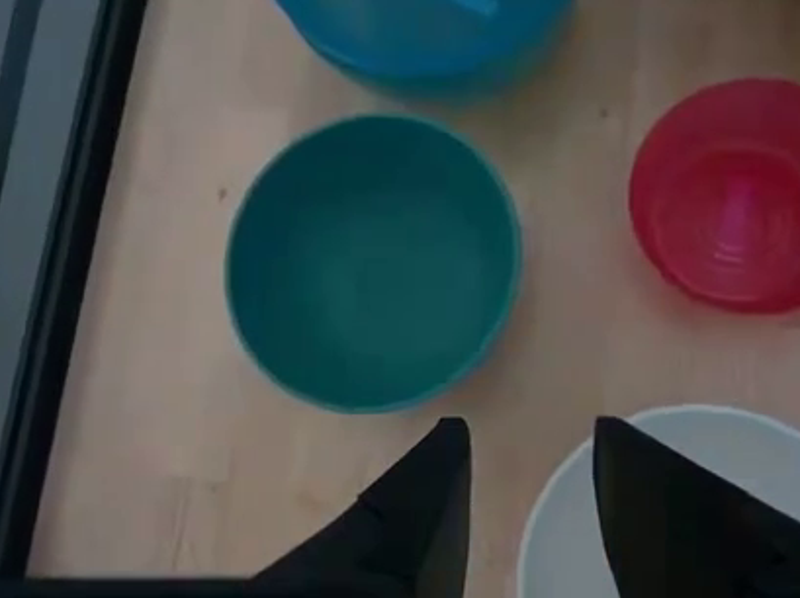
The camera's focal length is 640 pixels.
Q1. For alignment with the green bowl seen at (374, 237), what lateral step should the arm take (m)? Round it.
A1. 0.07 to the left

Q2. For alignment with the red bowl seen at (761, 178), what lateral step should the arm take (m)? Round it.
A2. 0.14 to the right

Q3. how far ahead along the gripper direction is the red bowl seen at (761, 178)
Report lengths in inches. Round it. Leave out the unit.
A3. 10

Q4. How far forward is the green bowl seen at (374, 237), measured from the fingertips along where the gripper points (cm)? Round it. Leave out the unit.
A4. 27

